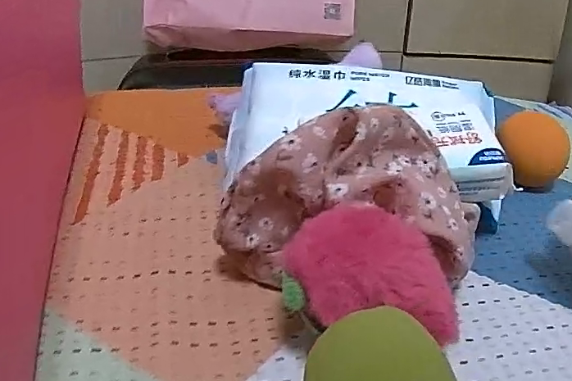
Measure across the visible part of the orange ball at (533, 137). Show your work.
Actual span ≈ 4.2 cm
Endpoints: (523, 109), (552, 186)
Apparent span = sqrt((552 - 523)^2 + (186 - 109)^2) = 82 px
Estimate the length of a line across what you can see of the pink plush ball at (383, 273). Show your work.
Actual span ≈ 5.2 cm
Endpoints: (275, 260), (448, 281)
Apparent span = sqrt((448 - 275)^2 + (281 - 260)^2) = 174 px
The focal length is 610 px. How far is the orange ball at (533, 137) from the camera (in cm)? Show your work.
Distance from the camera = focal length * actual span / apparent span = 610 * 4.2 / 82 = 31.2 cm
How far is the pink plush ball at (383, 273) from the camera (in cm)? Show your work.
Distance from the camera = focal length * actual span / apparent span = 610 * 5.2 / 174 = 18.2 cm
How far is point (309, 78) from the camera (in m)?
0.280
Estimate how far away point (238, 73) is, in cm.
83.2
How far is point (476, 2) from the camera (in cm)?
106.7
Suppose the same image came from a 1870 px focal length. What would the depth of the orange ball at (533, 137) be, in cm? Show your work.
Distance from the camera = focal length * actual span / apparent span = 1870 * 4.2 / 82 = 95.8 cm
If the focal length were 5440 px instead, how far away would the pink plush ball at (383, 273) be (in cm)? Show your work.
Distance from the camera = focal length * actual span / apparent span = 5440 * 5.2 / 174 = 162.6 cm
